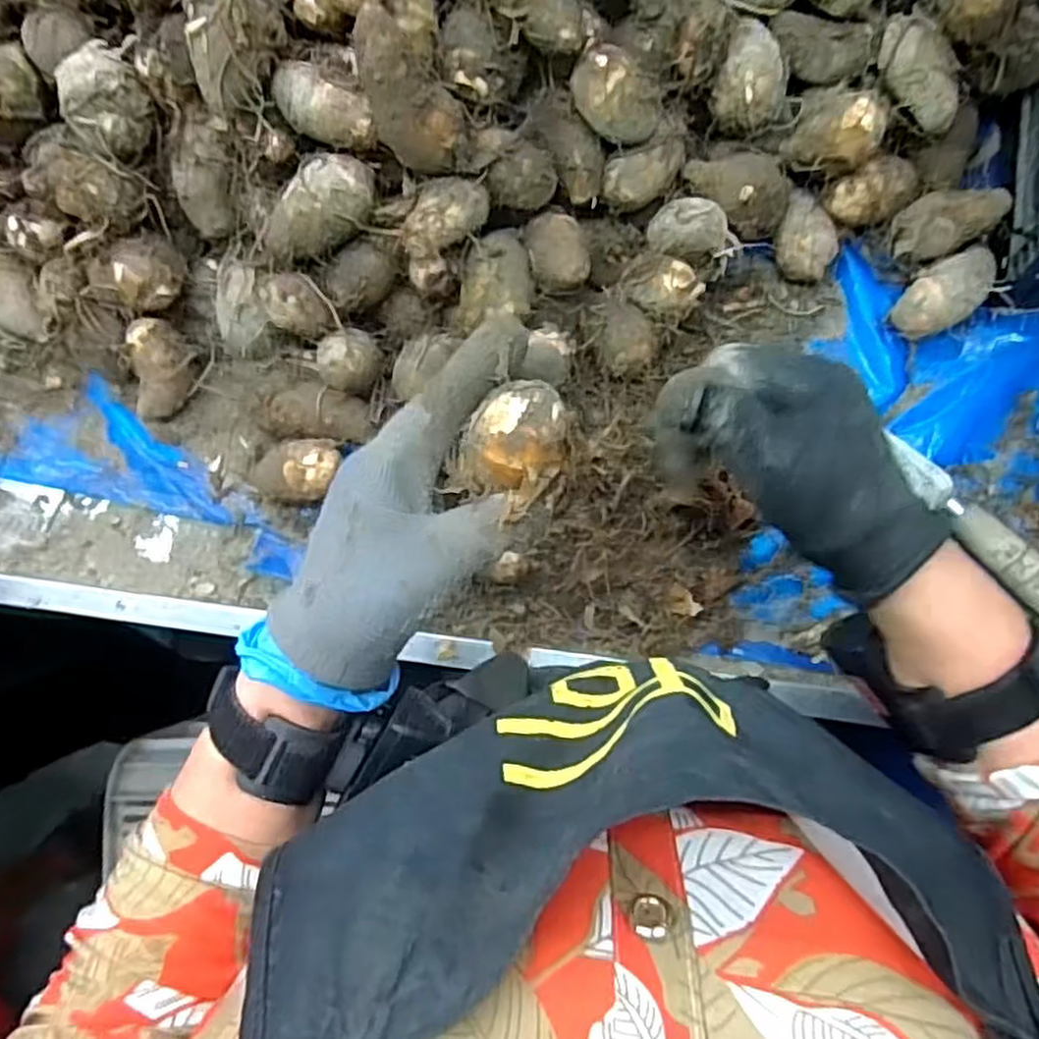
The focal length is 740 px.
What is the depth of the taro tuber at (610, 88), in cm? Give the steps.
Edges: (581, 55), (650, 137)
Actual size ~ 5.9 cm
Apparent size = sqrt((650 - 581)**2 + (137 - 55)**2) = 107 px
Depth = focal length * actual size / apparent size = 740 * 5.9 / 107 = 40.8 cm
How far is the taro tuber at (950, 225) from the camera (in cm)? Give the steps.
Edges: (890, 251), (1008, 192)
Actual size ~ 8.4 cm
Apparent size = sqrt((1008 - 890)**2 + (251 - 192)**2) = 132 px
Depth = focal length * actual size / apparent size = 740 * 8.4 / 132 = 47.1 cm
